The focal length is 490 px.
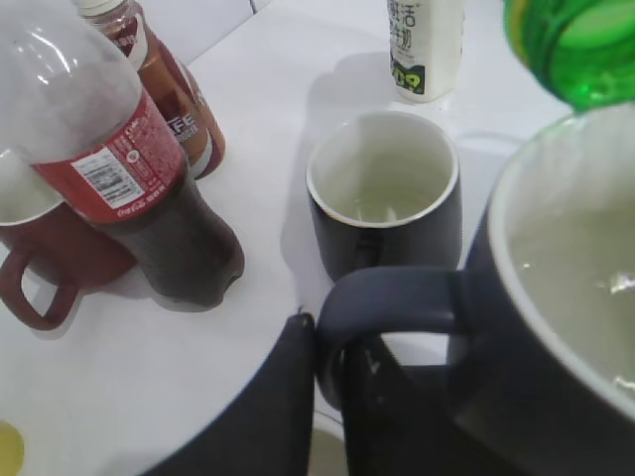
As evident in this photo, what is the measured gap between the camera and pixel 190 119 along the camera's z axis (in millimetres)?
347

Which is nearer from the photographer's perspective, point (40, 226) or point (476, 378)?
point (476, 378)

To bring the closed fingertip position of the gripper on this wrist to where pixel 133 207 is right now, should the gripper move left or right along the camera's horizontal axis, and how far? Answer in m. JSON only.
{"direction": "left", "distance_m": 0.089}

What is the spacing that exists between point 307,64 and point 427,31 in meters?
0.142

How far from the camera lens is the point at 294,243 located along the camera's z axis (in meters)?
0.341

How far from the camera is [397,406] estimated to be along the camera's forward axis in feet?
0.259

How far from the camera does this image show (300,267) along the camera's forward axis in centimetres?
32.9

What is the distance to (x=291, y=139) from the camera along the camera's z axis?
15.78 inches

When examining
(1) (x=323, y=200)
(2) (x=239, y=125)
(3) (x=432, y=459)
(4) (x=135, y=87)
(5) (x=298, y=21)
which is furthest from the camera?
(5) (x=298, y=21)

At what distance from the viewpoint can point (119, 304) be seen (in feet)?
1.113

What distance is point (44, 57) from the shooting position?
0.184 metres

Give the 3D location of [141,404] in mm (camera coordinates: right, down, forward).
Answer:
(-106, 109, 295)

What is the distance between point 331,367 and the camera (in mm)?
108

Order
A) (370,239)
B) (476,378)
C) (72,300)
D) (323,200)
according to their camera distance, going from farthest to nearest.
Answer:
(72,300) > (323,200) > (370,239) > (476,378)

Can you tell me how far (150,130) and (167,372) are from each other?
0.160m

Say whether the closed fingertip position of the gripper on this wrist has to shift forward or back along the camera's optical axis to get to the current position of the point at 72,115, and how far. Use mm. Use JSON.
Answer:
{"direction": "forward", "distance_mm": 73}

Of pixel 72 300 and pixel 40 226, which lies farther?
pixel 72 300

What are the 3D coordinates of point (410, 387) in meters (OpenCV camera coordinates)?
(0.016, 0.029, 0.085)

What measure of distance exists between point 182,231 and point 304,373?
188mm

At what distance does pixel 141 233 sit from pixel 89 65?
0.086m

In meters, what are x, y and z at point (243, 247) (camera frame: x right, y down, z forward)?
(-0.053, 0.018, 0.347)

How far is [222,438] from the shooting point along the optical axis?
2.71 inches

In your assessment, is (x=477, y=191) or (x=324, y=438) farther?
(x=477, y=191)

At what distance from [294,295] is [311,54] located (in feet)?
0.819

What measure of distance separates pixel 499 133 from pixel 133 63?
255mm

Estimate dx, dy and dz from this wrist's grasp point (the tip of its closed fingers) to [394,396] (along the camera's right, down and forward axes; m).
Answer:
(0.010, -0.006, -0.038)

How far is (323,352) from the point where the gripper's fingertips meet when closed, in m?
0.015
